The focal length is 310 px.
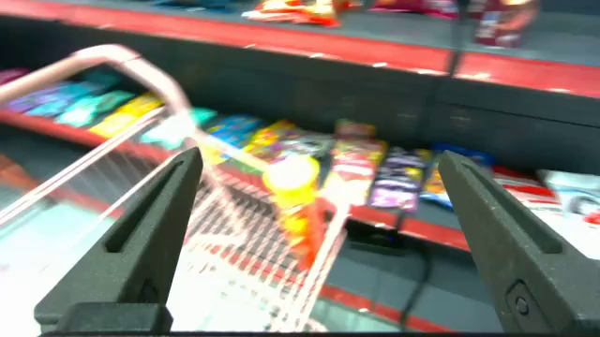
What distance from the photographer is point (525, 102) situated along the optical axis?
0.774 metres

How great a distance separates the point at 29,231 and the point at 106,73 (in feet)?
2.768

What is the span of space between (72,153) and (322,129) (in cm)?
138.8

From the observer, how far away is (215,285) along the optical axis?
113.7 cm

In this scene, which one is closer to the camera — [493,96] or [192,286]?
[493,96]

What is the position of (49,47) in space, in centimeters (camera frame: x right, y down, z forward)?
(-104.6, -53.5, 122.5)

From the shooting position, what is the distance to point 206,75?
104.9 cm

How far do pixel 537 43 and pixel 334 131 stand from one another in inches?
23.83

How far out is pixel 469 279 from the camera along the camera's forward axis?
107.8cm

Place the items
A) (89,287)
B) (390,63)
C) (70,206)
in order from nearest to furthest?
(89,287) < (390,63) < (70,206)

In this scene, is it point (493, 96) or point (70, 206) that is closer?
point (493, 96)

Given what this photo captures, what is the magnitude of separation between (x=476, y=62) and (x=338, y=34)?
0.748 feet

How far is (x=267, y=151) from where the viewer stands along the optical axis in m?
0.914

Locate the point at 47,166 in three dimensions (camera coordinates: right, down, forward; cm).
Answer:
(-131.6, -5.6, 153.4)

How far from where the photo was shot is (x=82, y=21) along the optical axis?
2.351 ft

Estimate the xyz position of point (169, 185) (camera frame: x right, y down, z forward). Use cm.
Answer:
(-4.4, 0.3, 9.9)

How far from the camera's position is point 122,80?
1.202 m

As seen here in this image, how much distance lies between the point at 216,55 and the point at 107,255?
3.366 feet

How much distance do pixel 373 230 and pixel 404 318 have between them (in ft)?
1.015

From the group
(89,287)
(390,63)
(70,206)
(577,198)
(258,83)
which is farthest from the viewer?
(70,206)

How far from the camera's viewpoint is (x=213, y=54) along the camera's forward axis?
3.236 ft

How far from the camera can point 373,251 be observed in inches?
44.74

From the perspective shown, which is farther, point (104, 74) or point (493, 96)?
point (104, 74)
